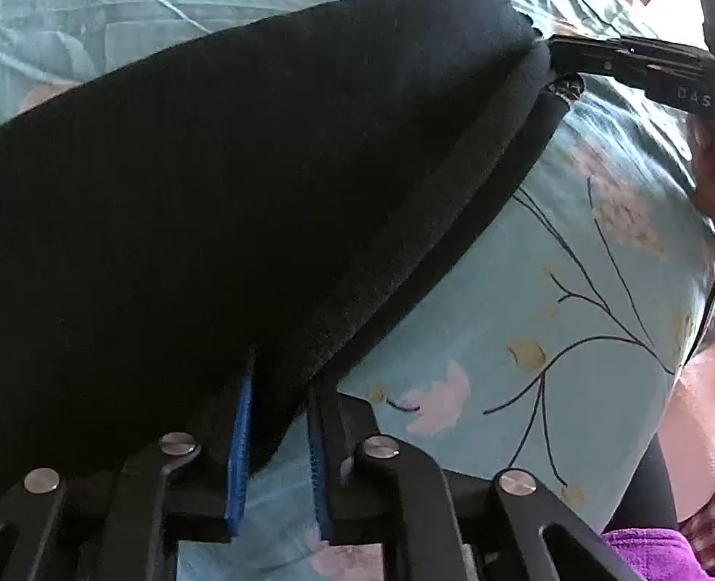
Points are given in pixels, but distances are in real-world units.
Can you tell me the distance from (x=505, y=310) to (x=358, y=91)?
10.5 centimetres

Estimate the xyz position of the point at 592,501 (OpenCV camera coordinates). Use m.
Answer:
(0.100, 0.088, 0.151)

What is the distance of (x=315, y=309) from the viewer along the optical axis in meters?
0.136

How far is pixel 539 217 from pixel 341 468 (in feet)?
0.499

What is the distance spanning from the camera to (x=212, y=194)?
5.32 inches

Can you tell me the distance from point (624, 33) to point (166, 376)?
519mm

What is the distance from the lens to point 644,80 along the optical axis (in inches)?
8.00

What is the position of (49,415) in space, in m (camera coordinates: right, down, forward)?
(-0.084, 0.038, 0.101)

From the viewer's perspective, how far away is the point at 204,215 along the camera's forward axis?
0.434ft

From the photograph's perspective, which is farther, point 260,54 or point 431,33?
point 431,33

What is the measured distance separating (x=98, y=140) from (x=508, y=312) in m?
0.162

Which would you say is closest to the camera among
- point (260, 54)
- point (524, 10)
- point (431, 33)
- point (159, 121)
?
point (159, 121)

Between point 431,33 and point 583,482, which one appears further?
point 431,33

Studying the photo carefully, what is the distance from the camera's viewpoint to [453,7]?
0.213 metres

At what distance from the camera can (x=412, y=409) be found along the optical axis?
14.4 cm

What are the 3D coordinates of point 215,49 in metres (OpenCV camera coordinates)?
(-0.054, -0.095, 0.151)

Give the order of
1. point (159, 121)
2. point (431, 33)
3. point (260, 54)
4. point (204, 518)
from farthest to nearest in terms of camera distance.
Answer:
point (431, 33) > point (260, 54) > point (159, 121) > point (204, 518)

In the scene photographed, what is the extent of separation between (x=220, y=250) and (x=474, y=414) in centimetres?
10.2

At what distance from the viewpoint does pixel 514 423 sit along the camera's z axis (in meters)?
0.152

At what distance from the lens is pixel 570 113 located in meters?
0.236

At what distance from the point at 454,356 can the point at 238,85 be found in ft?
0.413

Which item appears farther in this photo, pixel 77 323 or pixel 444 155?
pixel 444 155

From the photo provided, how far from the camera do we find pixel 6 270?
0.340ft
